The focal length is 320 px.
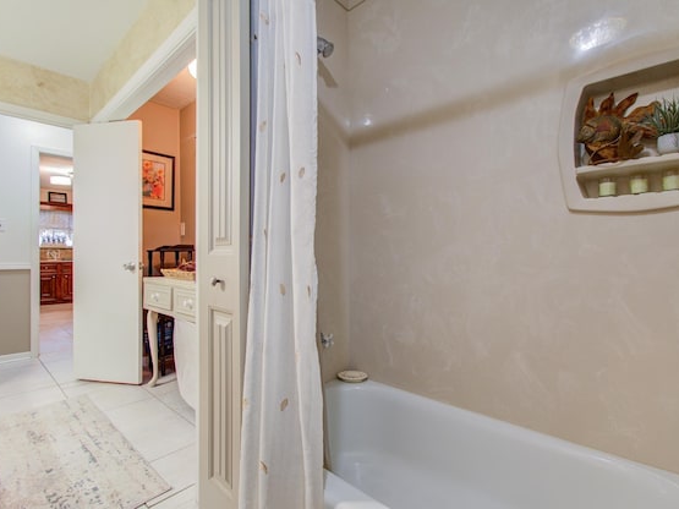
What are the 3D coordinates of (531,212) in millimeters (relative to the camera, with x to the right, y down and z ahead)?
(743, -163, 1208)

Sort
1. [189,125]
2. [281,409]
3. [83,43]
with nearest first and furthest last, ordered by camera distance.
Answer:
1. [281,409]
2. [83,43]
3. [189,125]

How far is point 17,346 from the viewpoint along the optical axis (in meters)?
3.27

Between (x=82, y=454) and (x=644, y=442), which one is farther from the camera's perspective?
(x=82, y=454)

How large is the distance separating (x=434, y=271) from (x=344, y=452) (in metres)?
0.98

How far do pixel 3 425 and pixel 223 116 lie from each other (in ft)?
7.94

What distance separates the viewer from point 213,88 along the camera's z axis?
4.12ft

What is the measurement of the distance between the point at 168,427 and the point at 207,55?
2.09 m

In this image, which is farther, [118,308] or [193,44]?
[118,308]

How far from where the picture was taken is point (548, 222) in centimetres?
117

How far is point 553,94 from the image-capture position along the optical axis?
1.15 metres

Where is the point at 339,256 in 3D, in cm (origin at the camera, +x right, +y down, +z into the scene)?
(1, 1, 178)

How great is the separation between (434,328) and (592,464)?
0.69 metres

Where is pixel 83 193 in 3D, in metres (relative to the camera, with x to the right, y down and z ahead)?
(-2.16, -0.51, 2.84)

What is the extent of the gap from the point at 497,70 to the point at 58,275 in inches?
358

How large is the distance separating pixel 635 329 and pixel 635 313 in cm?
5

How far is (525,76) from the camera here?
1213 mm

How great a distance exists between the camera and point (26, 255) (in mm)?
3338

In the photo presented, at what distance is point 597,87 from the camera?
3.52 feet

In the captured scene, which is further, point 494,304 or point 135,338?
point 135,338

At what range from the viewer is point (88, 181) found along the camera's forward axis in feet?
9.27

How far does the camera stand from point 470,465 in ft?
4.21

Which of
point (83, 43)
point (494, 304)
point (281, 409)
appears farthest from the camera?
point (83, 43)
